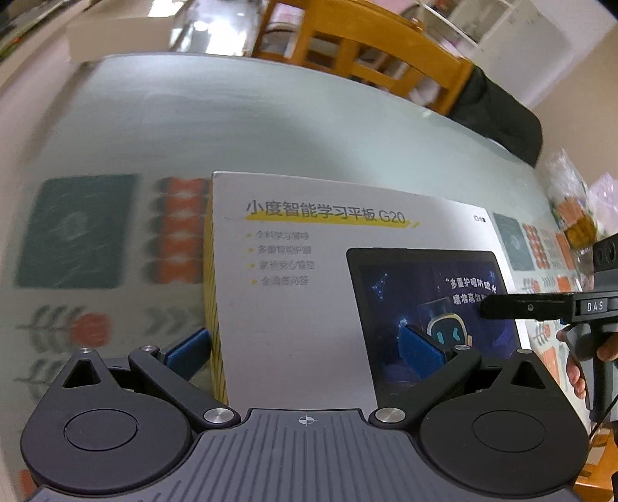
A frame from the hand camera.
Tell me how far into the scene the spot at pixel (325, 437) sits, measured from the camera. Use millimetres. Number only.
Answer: 54
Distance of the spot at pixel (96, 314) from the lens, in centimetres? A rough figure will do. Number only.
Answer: 15
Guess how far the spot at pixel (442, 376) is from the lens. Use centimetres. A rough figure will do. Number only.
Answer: 7
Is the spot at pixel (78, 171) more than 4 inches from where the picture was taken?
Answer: yes
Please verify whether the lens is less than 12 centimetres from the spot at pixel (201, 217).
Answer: no
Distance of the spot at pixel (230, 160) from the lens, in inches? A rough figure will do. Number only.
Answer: 9
